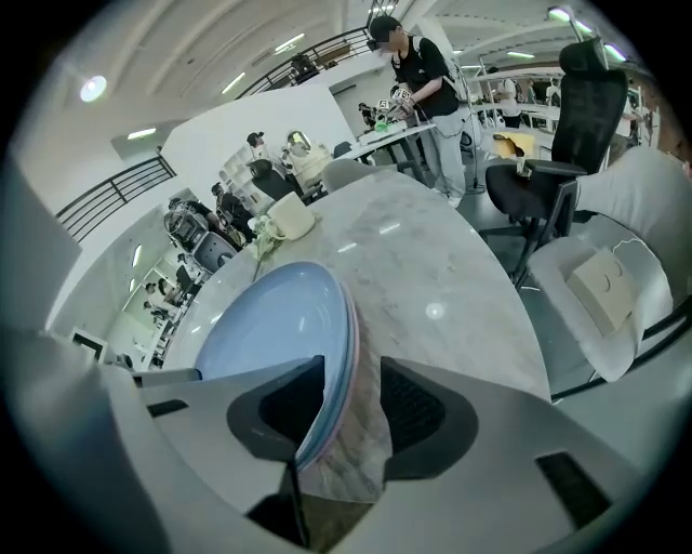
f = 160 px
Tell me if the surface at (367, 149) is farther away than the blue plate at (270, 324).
yes
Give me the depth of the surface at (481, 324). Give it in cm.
10.2 centimeters
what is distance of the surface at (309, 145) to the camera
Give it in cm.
264.6 centimeters
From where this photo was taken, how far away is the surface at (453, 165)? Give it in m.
1.057 meters
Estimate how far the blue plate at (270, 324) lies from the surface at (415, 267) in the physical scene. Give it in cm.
17.3 centimeters
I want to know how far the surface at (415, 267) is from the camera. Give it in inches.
6.6 inches
